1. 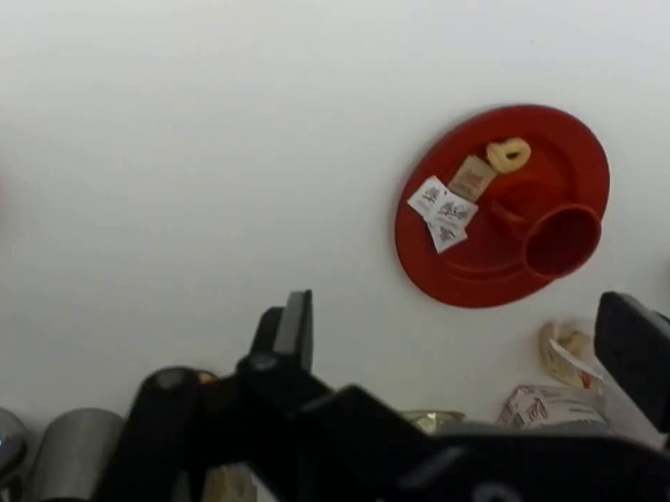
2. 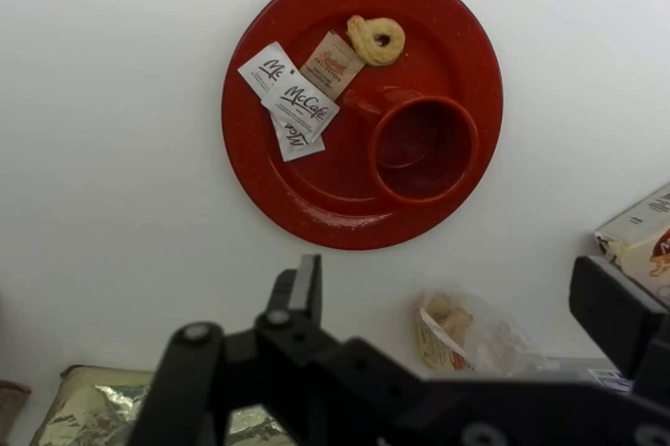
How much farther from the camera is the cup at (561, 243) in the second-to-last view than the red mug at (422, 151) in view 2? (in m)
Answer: 0.152 m.
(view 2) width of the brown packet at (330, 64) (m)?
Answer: 0.042 m.
